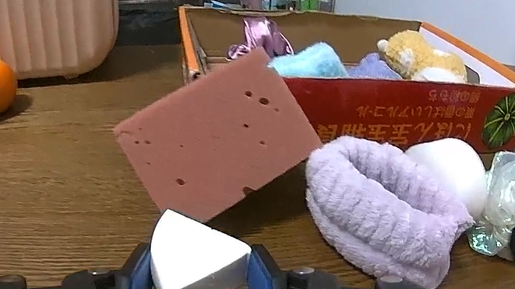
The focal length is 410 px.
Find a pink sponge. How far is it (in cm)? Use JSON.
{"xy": [230, 132], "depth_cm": 22.4}
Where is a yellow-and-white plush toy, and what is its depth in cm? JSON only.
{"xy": [407, 53], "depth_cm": 39.6}
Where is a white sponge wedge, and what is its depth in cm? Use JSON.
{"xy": [197, 263], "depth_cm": 14.0}
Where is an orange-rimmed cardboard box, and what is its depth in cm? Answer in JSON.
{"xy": [485, 112], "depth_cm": 29.3}
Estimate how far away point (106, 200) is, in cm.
26.3
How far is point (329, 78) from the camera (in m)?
0.265
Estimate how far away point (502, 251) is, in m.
0.202
